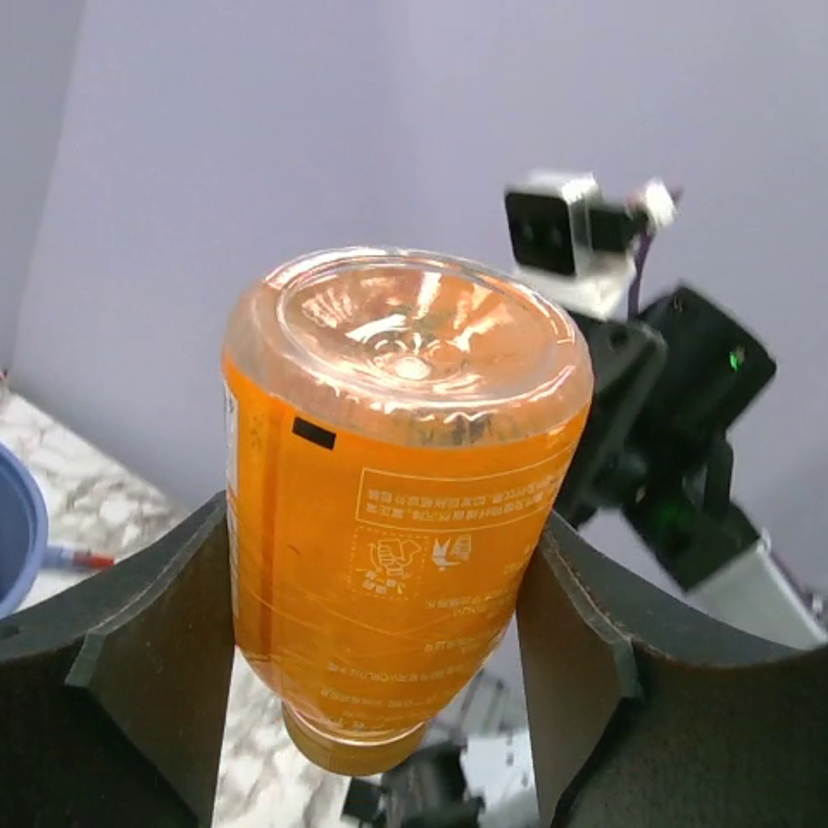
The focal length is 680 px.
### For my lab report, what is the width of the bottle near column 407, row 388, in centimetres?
Approx. 5.2 cm

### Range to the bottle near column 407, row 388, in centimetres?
Approx. 9.3 cm

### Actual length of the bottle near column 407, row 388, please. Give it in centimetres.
Approx. 9.0 cm

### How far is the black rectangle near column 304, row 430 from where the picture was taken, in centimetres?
Approx. 9.0 cm

